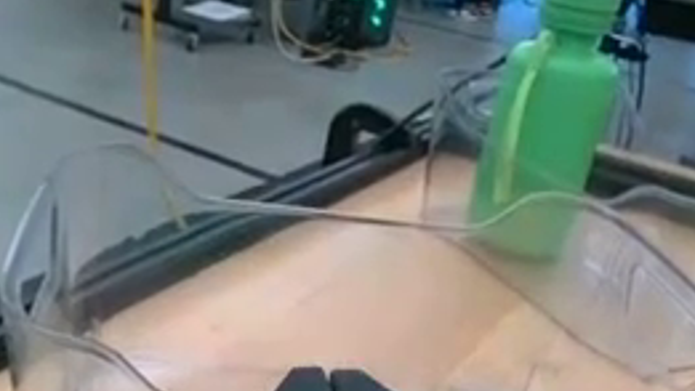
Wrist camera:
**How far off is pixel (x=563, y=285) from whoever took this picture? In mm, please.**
about 569 mm

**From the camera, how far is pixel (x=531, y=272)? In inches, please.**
about 22.8 in

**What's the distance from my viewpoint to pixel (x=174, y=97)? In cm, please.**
about 342.0 cm

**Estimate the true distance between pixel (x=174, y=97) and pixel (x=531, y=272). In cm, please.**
about 299.0 cm

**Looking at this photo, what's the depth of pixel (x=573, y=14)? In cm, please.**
about 56.6 cm

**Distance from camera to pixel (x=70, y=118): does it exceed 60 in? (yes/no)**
yes

